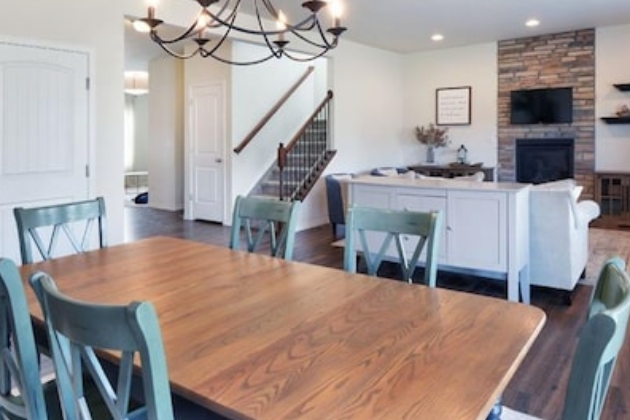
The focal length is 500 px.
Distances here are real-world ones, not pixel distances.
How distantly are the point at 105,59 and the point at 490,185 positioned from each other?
11.1 ft

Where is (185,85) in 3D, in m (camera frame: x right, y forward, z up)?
(-2.05, 7.90, 1.99)

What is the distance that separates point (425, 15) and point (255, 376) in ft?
18.3

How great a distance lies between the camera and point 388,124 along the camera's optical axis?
8436 mm

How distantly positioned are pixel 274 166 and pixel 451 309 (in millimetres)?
6556

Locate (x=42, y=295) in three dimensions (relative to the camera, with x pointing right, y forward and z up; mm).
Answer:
(-572, 1078, -176)

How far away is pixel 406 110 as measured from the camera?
8793 millimetres

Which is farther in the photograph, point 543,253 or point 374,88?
point 374,88

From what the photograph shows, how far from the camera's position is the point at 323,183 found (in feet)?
23.5

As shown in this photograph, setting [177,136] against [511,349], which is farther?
[177,136]

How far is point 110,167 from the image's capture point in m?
4.46

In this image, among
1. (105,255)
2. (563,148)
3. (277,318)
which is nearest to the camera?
(277,318)

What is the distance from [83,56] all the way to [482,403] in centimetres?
420

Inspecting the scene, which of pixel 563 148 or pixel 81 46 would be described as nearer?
pixel 81 46

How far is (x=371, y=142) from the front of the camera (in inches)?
316

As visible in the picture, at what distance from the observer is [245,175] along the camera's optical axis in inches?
297

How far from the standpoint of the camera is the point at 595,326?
0.85 m

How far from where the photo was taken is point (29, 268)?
208 centimetres

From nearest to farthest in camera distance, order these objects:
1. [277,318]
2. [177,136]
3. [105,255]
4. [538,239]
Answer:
1. [277,318]
2. [105,255]
3. [538,239]
4. [177,136]

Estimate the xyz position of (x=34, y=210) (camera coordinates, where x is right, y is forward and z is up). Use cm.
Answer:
(-133, 241, 0)

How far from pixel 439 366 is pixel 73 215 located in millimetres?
2053

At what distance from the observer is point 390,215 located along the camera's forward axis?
7.11 ft

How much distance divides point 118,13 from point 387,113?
4994mm
